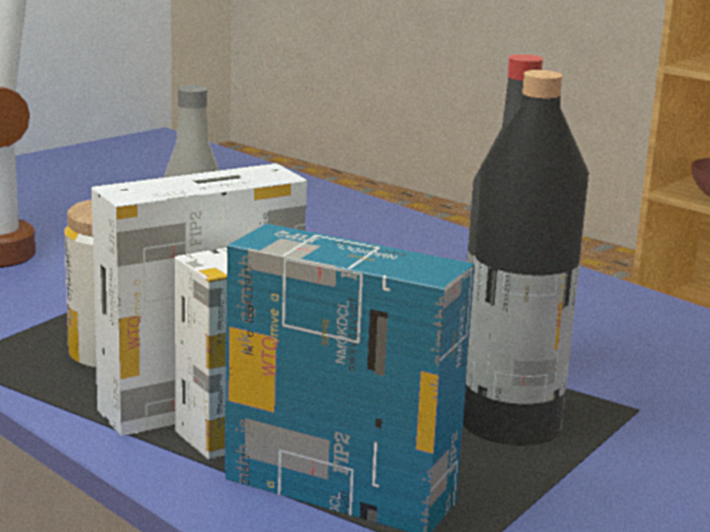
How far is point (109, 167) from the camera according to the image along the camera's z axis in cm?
191.7

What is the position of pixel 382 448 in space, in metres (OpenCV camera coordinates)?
(0.020, 0.136, 1.019)

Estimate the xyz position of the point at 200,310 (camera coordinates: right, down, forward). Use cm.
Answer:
(-12.4, 3.6, 108.9)

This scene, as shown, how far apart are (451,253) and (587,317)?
0.23 metres

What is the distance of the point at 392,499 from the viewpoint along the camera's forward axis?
1.03 metres

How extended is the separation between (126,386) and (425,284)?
1.026ft

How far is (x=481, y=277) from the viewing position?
45.07 inches

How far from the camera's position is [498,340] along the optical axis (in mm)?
1146

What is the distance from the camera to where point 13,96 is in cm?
147.4

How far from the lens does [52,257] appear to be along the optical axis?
1564 mm

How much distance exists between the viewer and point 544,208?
1100 mm

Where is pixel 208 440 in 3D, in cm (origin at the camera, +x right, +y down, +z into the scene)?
(-12.0, 14.4, 111.6)

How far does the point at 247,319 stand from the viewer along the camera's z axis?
103.7cm

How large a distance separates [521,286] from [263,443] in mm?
247

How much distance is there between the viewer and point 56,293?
1460 millimetres

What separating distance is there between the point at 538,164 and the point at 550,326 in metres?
0.14
